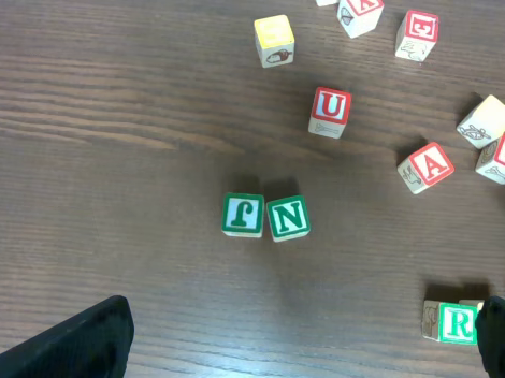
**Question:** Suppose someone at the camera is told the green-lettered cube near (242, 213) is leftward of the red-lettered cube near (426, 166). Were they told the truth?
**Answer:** yes

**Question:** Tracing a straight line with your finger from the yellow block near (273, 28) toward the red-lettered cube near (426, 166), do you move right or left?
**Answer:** right

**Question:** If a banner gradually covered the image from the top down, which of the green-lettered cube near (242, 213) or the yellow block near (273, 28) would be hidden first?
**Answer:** the yellow block

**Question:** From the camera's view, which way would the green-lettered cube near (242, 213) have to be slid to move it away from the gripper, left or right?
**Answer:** left

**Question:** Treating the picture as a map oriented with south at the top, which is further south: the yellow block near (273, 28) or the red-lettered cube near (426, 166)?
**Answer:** the yellow block

